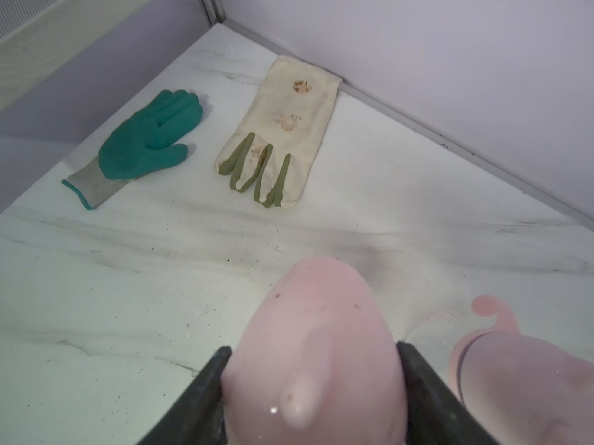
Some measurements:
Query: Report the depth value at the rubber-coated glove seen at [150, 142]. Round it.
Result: roughly 0.40 metres
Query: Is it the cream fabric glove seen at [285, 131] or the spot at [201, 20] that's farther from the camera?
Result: the spot at [201, 20]
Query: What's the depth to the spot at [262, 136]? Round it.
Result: roughly 0.40 metres
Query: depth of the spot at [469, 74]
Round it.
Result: roughly 0.31 metres
